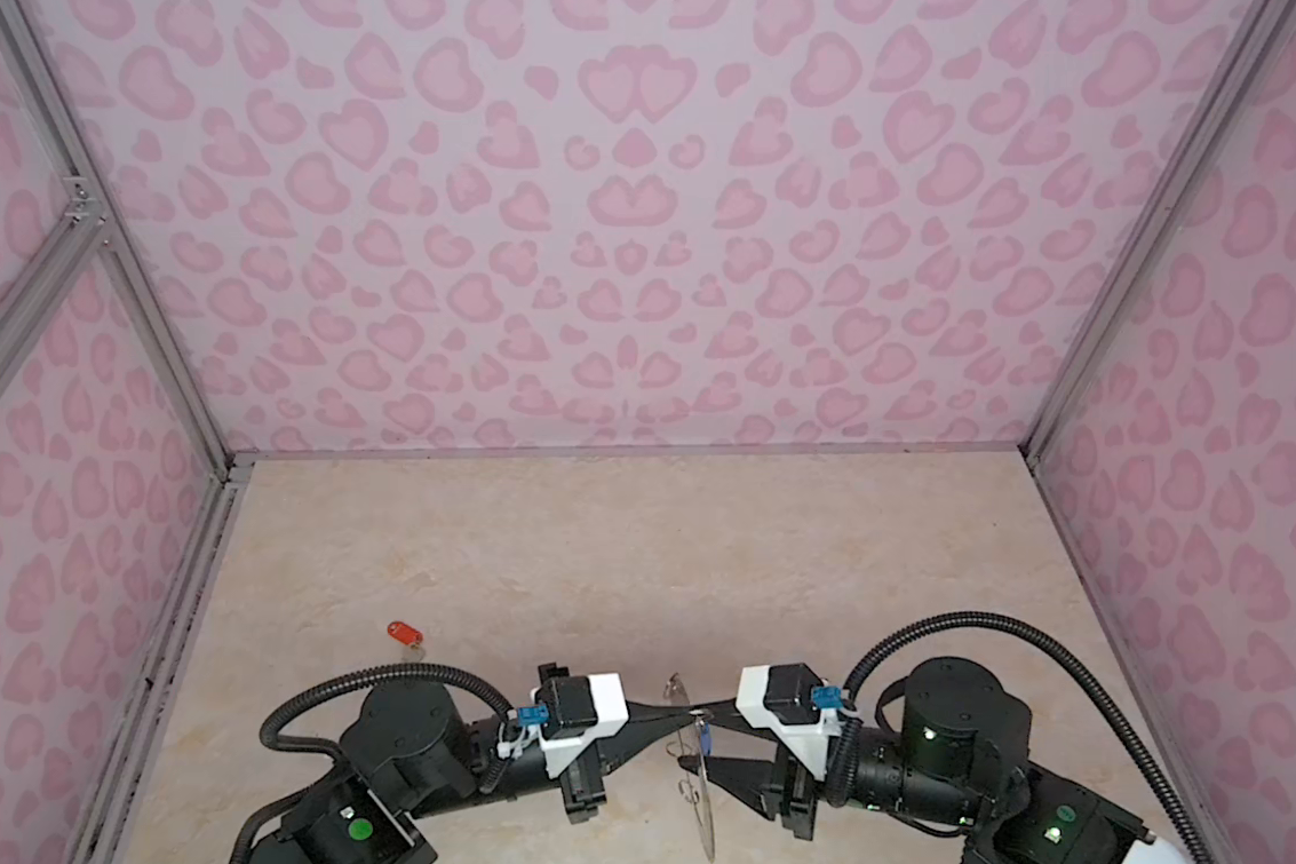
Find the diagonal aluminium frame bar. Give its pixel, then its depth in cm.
(77, 231), 90.0 cm
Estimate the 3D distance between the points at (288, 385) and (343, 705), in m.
0.820
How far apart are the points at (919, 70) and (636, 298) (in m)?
0.386
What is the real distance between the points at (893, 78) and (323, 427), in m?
0.837
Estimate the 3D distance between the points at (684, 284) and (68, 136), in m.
0.684
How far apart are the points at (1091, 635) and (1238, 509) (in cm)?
22.0
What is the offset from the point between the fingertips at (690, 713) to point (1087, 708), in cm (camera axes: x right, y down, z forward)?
23.1, -2.1, -8.3
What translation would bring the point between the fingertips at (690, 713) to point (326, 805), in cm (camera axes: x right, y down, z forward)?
-24.4, 5.0, -4.3
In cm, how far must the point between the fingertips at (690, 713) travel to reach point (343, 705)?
25.4
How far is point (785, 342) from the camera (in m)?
1.122
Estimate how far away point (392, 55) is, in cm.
85.9
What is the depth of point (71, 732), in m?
0.937
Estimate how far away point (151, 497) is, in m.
1.105
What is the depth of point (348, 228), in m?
0.998
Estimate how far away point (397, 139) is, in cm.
92.5
